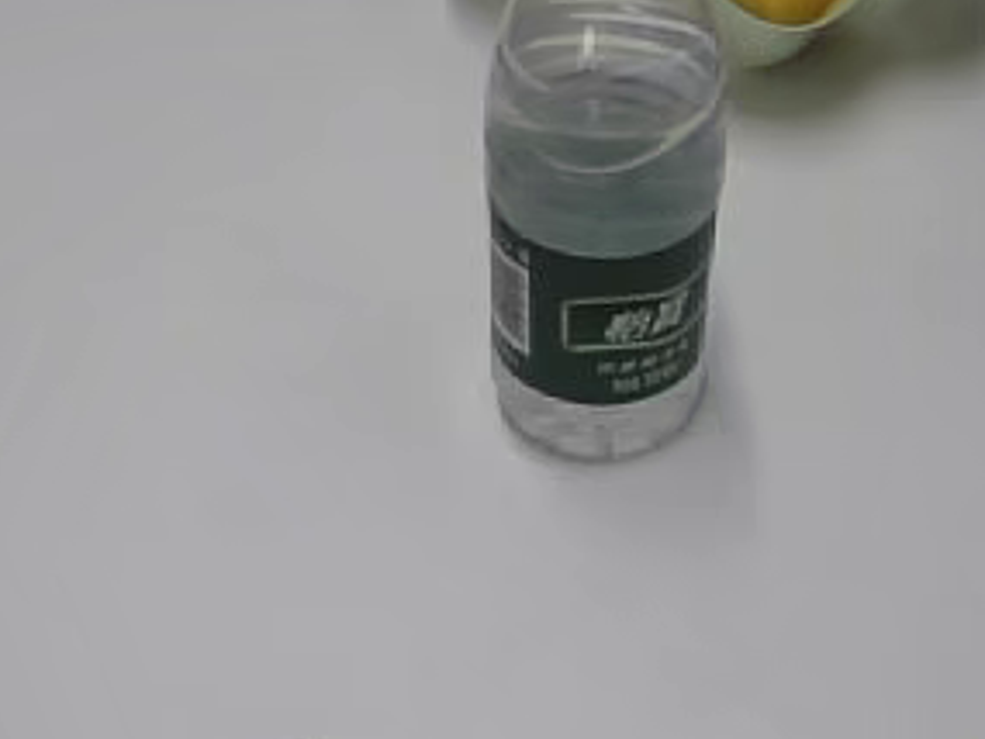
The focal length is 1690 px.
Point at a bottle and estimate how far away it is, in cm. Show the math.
Location: (599, 139)
Endpoints: (485, 126), (720, 126)
Apparent size = 720 - 485 = 235 px
Actual size ≈ 5.5 cm
Distance = focal length · actual size / apparent size = 1690 · 5.5 / 235 = 39.6 cm
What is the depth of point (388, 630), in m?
0.423
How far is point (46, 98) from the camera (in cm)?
56.0
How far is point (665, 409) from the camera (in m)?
0.455
